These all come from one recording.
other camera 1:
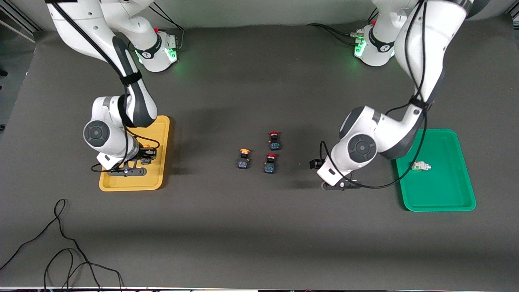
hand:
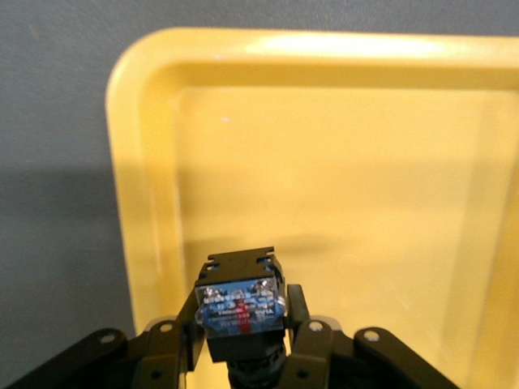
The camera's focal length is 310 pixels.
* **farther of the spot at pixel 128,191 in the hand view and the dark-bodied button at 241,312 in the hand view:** The spot at pixel 128,191 in the hand view.
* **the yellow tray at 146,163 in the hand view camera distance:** 15.5 cm.
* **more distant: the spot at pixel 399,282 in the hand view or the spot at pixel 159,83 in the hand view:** The spot at pixel 399,282 in the hand view.
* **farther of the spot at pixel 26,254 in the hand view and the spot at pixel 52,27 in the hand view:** The spot at pixel 26,254 in the hand view.
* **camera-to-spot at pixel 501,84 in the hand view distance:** 18.2 cm.
